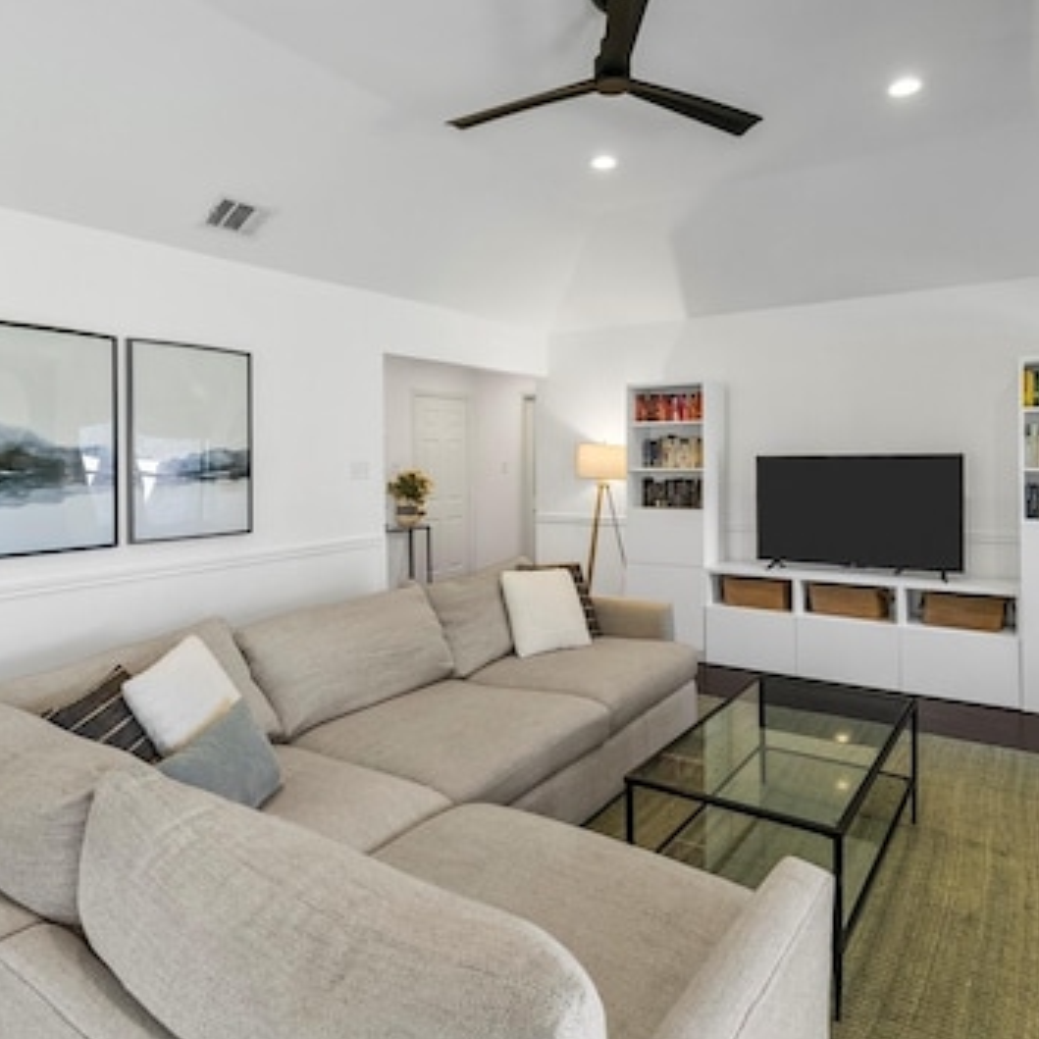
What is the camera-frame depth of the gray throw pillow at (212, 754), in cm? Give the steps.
Edges: (162, 773), (249, 705)
Physical size across the line of sight ~ 29.6 cm
Size in pixels = sqrt((249 - 162)**2 + (773 - 705)**2) = 110 px
Focal length ~ 790 px
Depth = focal length * physical size / size in pixels = 790 * 29.6 / 110 = 212.6 cm
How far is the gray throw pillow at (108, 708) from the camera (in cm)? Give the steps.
Edges: (102, 678), (155, 762)
Physical size across the line of sight ~ 27.1 cm
Size in pixels = sqrt((155 - 102)**2 + (762 - 678)**2) = 99 px
Depth = focal length * physical size / size in pixels = 790 * 27.1 / 99 = 216.3 cm
